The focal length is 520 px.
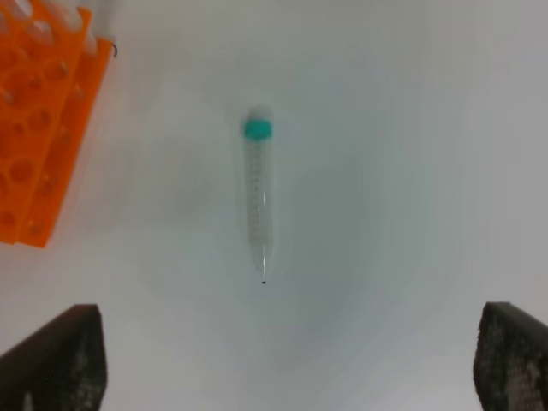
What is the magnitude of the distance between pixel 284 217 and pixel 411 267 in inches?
4.01

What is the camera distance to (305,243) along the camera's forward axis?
394 mm

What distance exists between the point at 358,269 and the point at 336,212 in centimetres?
4.5

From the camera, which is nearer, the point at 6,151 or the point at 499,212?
the point at 6,151

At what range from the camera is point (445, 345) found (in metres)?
0.38

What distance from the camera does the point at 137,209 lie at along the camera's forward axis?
0.40 m

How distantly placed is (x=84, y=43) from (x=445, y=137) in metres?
0.28

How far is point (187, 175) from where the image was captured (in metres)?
0.40

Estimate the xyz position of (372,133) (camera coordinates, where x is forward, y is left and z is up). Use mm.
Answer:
(409, -75, 57)

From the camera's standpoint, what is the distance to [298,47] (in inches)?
16.58

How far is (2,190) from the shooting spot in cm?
35.1

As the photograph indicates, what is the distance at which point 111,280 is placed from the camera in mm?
389

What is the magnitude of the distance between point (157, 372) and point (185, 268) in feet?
0.25

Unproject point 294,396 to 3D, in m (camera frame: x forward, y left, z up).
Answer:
(0.376, -0.013, -0.136)

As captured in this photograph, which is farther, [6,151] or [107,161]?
[107,161]

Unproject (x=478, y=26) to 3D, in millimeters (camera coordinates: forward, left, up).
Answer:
(425, -163, 145)

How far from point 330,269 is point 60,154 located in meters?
0.22

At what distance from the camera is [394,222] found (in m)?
0.40

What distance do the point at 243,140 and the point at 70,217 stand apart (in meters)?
0.14

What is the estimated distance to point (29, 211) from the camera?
38.2 centimetres

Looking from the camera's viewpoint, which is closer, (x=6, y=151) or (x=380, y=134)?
(x=6, y=151)
